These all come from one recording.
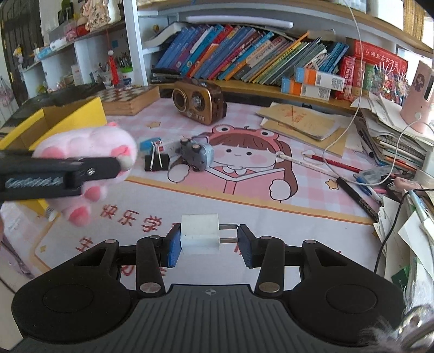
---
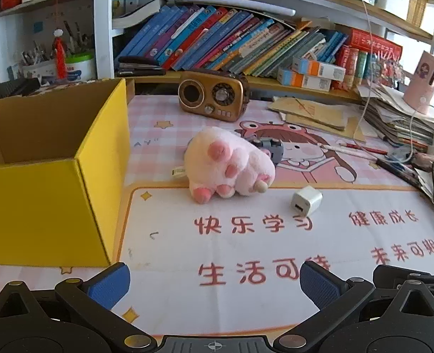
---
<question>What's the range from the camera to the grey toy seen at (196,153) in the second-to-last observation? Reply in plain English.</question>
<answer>0.306 m, roughly.</answer>
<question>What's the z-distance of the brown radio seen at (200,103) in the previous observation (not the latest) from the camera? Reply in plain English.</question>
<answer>Depth: 0.411 m.</answer>
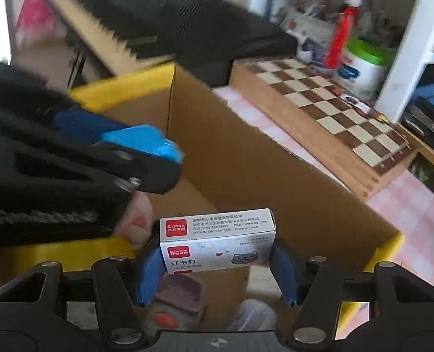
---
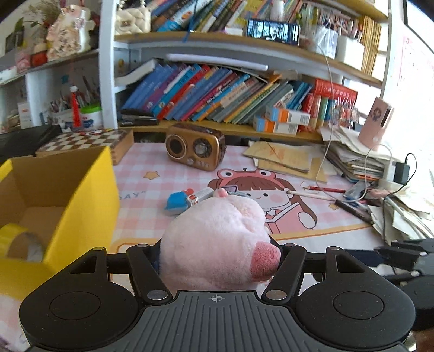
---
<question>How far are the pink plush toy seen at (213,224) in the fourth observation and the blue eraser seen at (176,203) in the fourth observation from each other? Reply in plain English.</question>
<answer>Straight line: 0.224 m.</answer>
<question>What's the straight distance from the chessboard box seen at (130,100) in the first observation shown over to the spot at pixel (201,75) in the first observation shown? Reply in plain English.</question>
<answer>Estimated: 0.258 m.</answer>
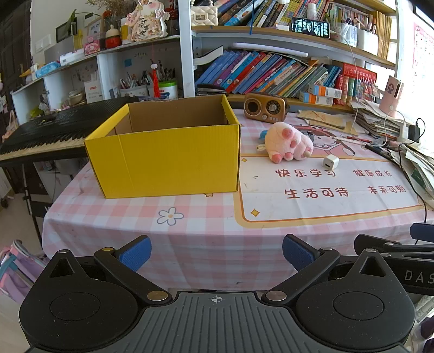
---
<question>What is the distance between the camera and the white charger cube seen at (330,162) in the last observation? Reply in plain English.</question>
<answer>0.384 m.</answer>
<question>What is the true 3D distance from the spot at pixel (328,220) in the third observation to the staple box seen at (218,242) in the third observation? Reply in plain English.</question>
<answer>About 0.108 m apart.</answer>
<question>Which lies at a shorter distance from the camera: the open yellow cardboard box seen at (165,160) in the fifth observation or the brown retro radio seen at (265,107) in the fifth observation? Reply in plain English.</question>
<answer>The open yellow cardboard box is nearer.</answer>
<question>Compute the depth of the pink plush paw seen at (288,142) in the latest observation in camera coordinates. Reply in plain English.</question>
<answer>I'd estimate 0.382 m.</answer>
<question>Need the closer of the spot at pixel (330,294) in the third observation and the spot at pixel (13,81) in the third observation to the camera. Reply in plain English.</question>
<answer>the spot at pixel (330,294) in the third observation</answer>
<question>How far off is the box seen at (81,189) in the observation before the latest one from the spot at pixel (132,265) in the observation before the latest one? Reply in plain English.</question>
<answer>It's about 0.155 m.</answer>
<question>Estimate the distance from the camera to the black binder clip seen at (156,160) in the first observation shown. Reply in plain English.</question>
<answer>Looks like 0.329 m.</answer>
